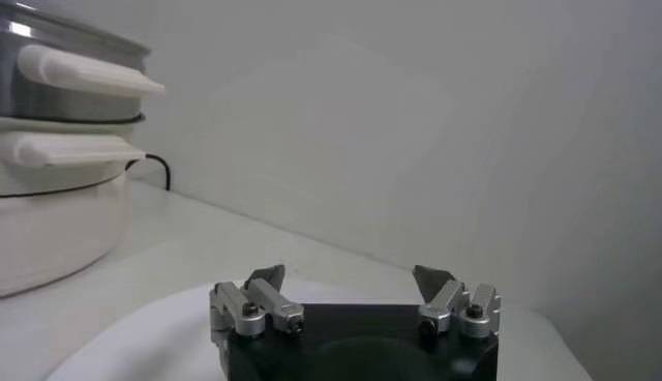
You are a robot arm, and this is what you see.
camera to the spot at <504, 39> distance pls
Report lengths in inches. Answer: 17.3 inches
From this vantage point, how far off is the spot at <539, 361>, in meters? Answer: 0.374 meters
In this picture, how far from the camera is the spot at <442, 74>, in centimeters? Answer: 46.7 centimeters
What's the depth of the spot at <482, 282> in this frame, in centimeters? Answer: 50.7 centimeters
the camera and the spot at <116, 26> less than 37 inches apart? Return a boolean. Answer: True
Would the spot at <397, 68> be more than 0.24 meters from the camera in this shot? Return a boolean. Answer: True
